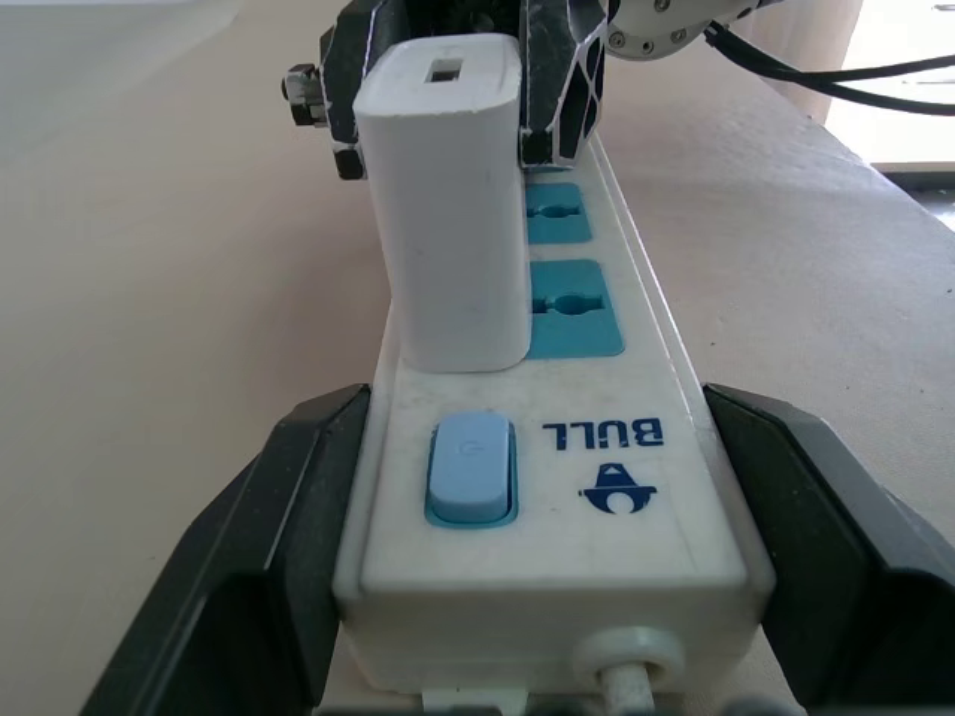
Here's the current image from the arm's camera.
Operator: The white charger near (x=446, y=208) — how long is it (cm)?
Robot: Approximately 5.7 centimetres.
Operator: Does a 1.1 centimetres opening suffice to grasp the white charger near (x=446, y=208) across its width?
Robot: No.
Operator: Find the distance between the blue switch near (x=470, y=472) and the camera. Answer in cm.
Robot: Approximately 8.0 centimetres.
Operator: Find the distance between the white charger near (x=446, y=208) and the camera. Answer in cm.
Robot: Approximately 8.4 centimetres.
